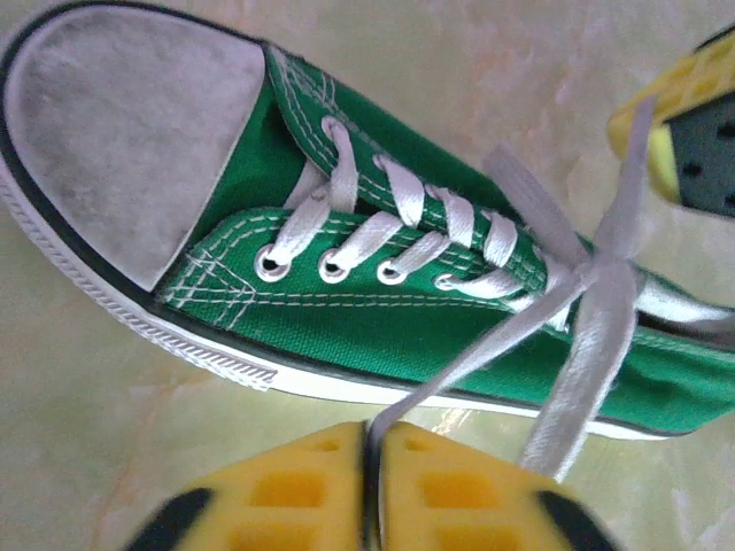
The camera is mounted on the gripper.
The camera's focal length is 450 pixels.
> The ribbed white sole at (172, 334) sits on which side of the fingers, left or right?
left
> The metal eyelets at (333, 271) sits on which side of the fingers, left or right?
left
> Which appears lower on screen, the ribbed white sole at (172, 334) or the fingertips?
the fingertips
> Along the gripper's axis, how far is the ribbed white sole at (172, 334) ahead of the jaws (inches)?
0.5 in
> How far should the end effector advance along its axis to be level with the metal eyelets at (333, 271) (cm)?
2.9 cm
